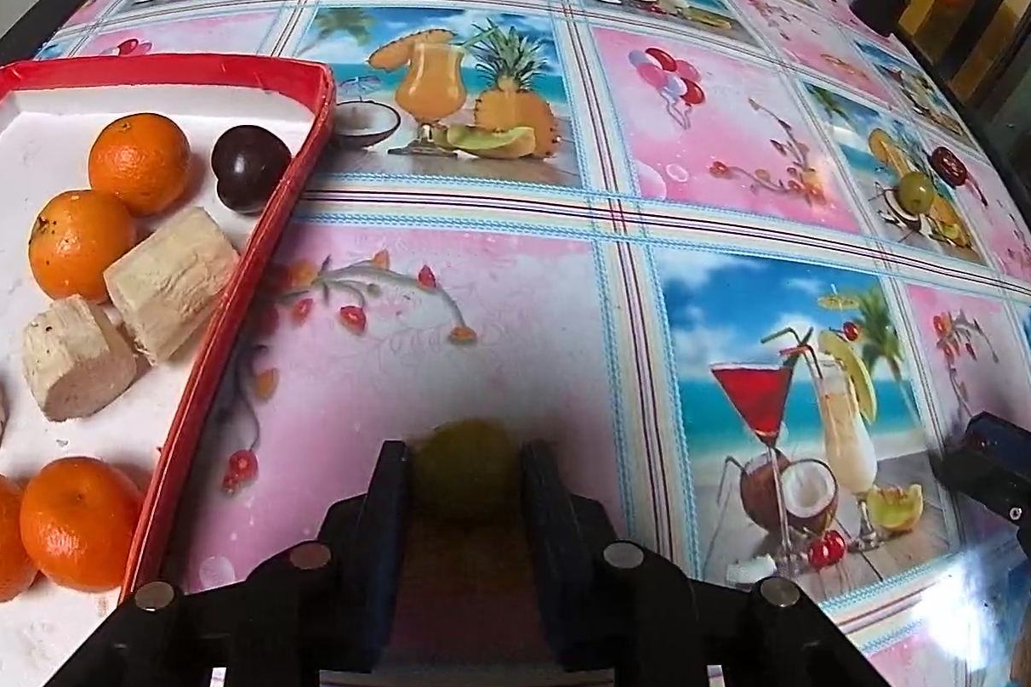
Asked which side of the yellow-green round fruit at (466, 474) the dark plum is on, which answer would be a lie, right or left?
A: right B: left
A
Which way would a fan aimed from the dark plum at the yellow-green round fruit at (466, 474) push the air, left or right as seen by the camera?
A: right B: left
A
If you rotated this photo by 180 degrees, would the yellow-green round fruit at (466, 474) be the higher of the two, compared with the dark plum?
A: yes B: no
A
Cropping in from just one edge, from which edge, bottom or top, would the yellow-green round fruit at (466, 474) survive longer than the dark plum?
A: top B: bottom
A
